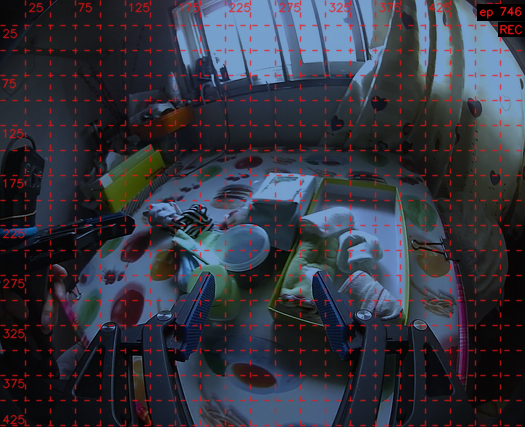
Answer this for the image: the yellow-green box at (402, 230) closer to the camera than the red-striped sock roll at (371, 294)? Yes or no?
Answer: No.
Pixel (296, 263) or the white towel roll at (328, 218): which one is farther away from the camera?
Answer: white towel roll at (328, 218)
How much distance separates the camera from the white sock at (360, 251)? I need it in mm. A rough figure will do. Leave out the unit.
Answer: 216
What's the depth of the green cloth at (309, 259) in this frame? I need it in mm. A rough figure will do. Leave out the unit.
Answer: 239
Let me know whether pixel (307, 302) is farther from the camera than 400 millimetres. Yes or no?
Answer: No.
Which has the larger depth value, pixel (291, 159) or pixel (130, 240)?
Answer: pixel (291, 159)
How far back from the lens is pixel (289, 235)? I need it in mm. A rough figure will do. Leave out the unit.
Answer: 274
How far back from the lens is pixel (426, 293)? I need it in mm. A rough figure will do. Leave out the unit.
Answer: 190
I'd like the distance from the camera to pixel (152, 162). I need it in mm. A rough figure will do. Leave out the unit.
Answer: 638
